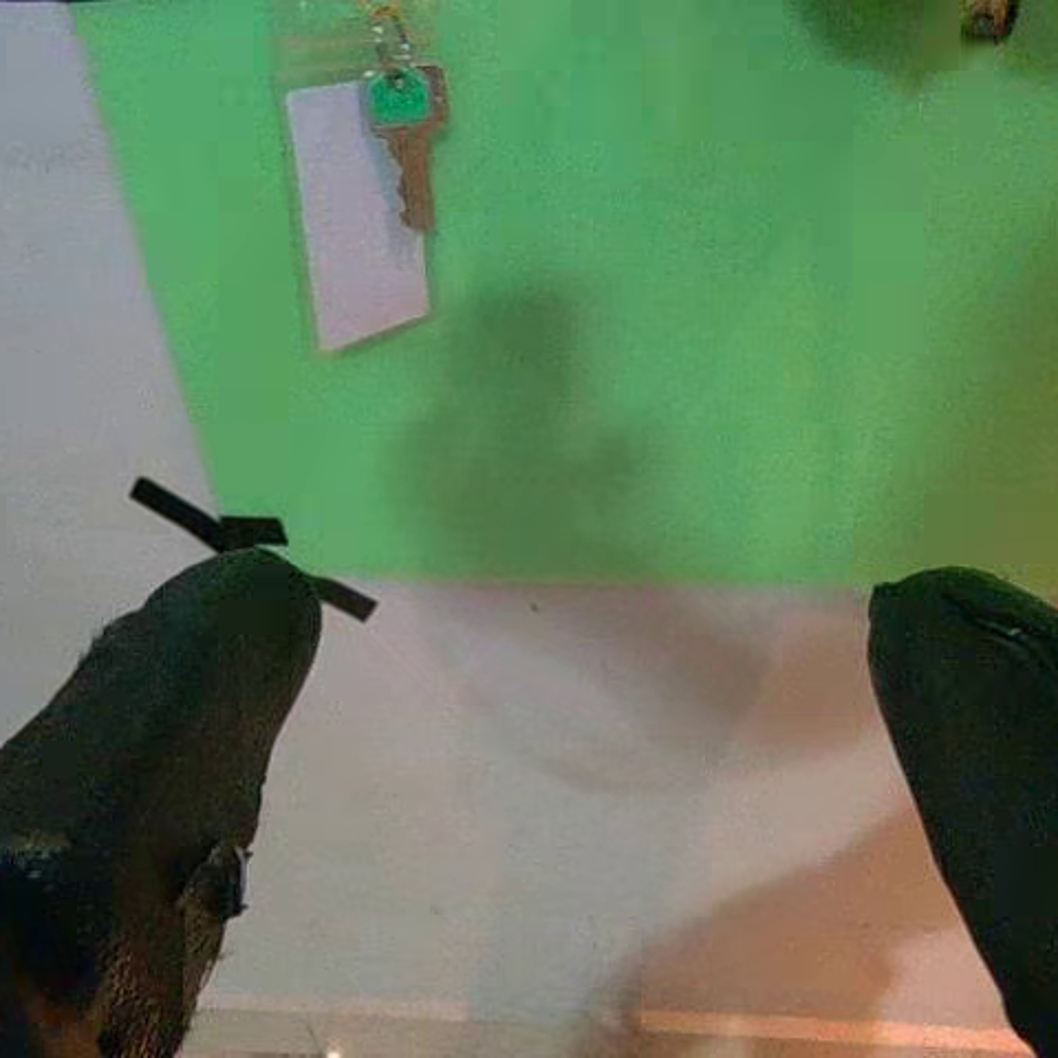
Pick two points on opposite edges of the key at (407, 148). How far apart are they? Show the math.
True size ~ 4.7 cm
Edge pixels: (407, 67), (407, 225)
Apparent size = 225 - 67 = 158 px
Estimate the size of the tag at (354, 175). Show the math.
True size ~ 7.8 cm
Edge pixels: (343, 85), (375, 334)
Apparent size = sqrt((375 - 343)**2 + (334 - 85)**2) = 251 px
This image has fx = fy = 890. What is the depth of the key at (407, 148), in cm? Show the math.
Distance from the camera = focal length * true size / apparent size = 890 * 4.7 / 158 = 26.5 cm
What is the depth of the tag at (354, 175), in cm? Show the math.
Distance from the camera = focal length * true size / apparent size = 890 * 7.8 / 251 = 27.7 cm
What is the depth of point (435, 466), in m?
0.383
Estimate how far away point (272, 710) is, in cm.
8.9
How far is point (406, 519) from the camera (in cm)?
40.4
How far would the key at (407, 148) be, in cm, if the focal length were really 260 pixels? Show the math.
Distance from the camera = focal length * true size / apparent size = 260 * 4.7 / 158 = 7.7 cm
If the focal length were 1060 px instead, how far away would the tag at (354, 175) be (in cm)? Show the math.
Distance from the camera = focal length * true size / apparent size = 1060 * 7.8 / 251 = 32.9 cm
